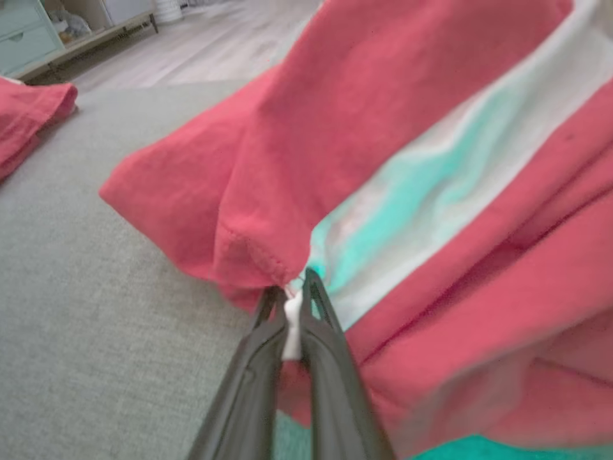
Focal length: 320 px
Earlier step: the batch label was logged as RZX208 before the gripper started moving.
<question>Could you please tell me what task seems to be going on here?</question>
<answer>The gripper seems to be picking up or handling a piece of red fabric.</answer>
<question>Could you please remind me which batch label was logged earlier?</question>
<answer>The batch label logged earlier was RZX208.</answer>
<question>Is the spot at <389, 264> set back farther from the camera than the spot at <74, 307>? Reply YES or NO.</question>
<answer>NO</answer>
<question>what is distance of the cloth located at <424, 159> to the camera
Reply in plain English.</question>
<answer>Measured from the camera, the cloth located at <424, 159> is 9.5 cm away.</answer>
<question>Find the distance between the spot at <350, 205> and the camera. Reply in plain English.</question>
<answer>Looking through the camera, the spot at <350, 205> is about 10.0 cm away.</answer>
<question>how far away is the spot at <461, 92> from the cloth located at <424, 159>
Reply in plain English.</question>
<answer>A straight line from the cloth located at <424, 159> to the spot at <461, 92> would be 2.3 cm long.</answer>
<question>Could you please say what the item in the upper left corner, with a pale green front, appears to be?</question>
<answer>A piece of furniture with drawers</answer>
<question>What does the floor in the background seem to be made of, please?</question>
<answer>Wood or wood-look planks</answer>
